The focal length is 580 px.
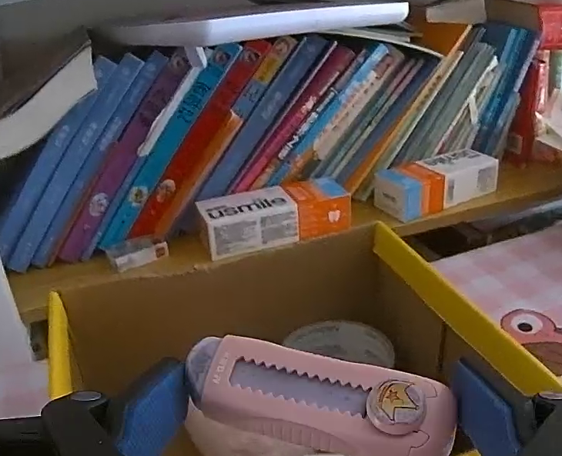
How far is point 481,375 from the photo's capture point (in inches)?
5.06

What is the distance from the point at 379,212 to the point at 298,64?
179mm

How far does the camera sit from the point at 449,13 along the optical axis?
0.654 m

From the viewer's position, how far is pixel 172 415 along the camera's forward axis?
131 millimetres

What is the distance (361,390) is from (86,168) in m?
0.434

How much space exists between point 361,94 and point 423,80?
73 millimetres

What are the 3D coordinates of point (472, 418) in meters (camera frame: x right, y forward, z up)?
(0.045, 0.125, -0.045)

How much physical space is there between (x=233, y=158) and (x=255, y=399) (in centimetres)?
43.3

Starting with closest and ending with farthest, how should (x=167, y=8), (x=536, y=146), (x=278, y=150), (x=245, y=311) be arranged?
(x=245, y=311), (x=278, y=150), (x=167, y=8), (x=536, y=146)

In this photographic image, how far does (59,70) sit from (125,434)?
398 millimetres

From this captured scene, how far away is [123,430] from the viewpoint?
10.3 cm

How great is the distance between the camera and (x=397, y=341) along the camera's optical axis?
0.408m

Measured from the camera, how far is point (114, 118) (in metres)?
0.507

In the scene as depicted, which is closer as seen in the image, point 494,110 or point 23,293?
point 23,293

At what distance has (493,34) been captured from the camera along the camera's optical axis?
2.148 ft

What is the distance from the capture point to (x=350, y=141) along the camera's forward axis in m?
0.604

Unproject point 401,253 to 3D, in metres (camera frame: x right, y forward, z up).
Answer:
(0.081, 0.381, -0.017)

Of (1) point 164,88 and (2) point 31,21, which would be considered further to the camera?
(2) point 31,21

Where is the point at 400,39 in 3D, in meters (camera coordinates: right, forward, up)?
(0.122, 0.566, 0.197)

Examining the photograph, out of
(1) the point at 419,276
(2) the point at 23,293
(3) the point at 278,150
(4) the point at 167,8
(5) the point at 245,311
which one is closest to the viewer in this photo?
(1) the point at 419,276

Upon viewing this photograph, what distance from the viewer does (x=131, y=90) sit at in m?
0.503

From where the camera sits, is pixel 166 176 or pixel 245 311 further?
pixel 166 176

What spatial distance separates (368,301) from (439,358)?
0.296ft
